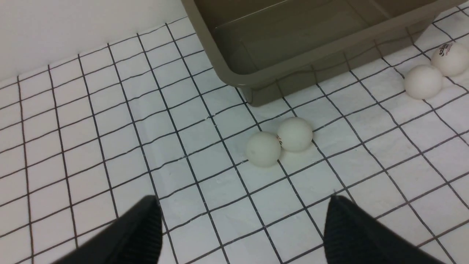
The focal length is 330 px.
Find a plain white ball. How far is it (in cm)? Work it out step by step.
Position in the image: (295, 129)
Edge pixels: (277, 134), (312, 134)
Size in pixels = 312 − 277 = 35 px
Real size ≈ 3.9 cm
Depth = focal length × real size ÷ size in pixels = 330 × 3.9 ÷ 35 = 36.8 cm
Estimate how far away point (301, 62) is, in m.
0.339
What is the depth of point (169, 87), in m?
0.461
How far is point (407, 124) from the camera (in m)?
0.388
